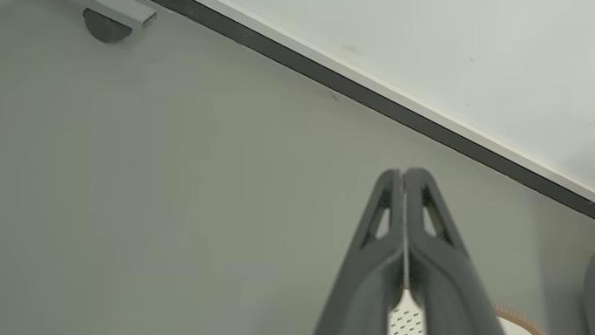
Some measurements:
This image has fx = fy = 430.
**Give the depth of the surface at (18, 189) relative to the camera. Use cm. Just the number.**
55.6

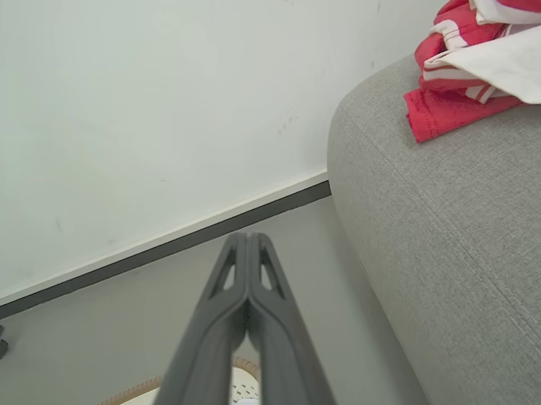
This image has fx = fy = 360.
**Give the depth of the surface at (294, 193) relative to the camera. Use cm. Just the number.**
82.7

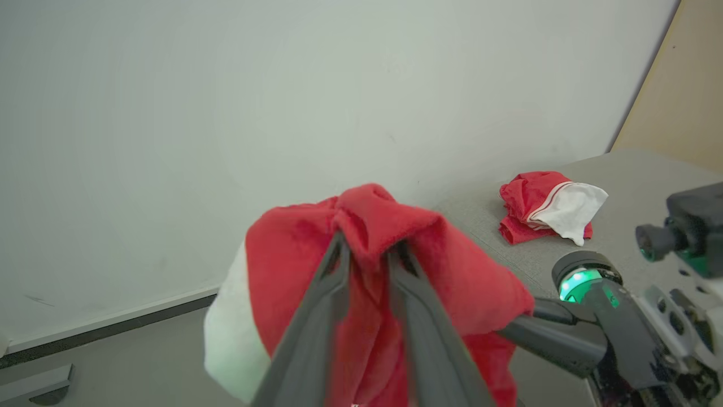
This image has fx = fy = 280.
**Give the depth of the surface at (576, 80) relative to the camera. Use cm. Just the number.**
102.8

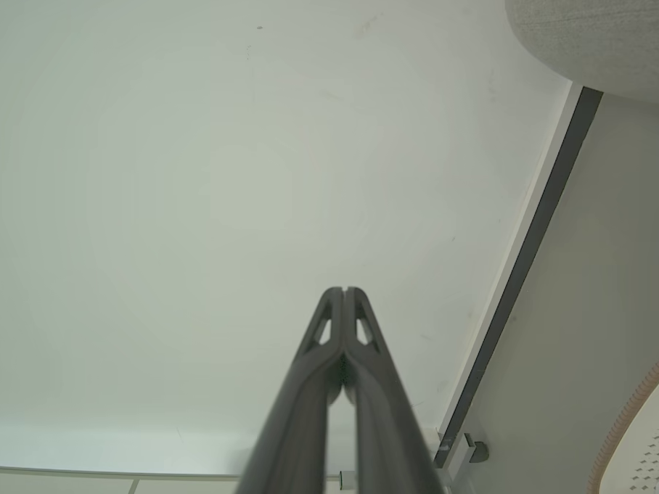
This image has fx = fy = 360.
**Give the depth of the surface at (469, 463) relative to the camera. Use cm. Just the number.**
97.1

